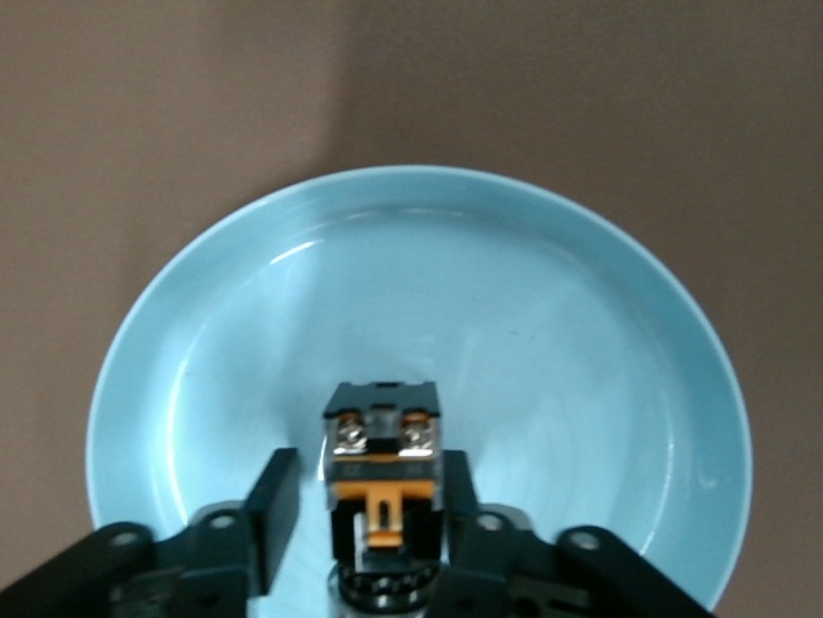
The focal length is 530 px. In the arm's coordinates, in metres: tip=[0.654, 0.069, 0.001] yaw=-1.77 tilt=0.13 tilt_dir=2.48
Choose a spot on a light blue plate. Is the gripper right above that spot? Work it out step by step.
Light blue plate: pixel (580, 369)
Going straight down, the gripper lands at: (368, 496)
Offset right in the picture ≈ 0.062 m
Offset up in the picture ≈ 0.043 m
Picture right, in the arm's axes = (cos(yaw), sin(yaw)) = (cos(-1.77), sin(-1.77)) = (-0.198, -0.980)
Picture up, in the arm's axes = (-sin(yaw), cos(yaw)) = (0.980, -0.198)
Move = offset right × picture right + offset up × picture up = 0.062 × (-0.198, -0.980) + 0.043 × (0.980, -0.198) = (0.030, -0.069) m
Goal = tip + move = (0.654, 0.069) + (0.030, -0.069) = (0.684, 0.000) m
Distance to move = √(0.030² + (-0.069)²) = 0.075 m
Lined up (within 0.02 m)? 0.075 ≥ 0.02, so no
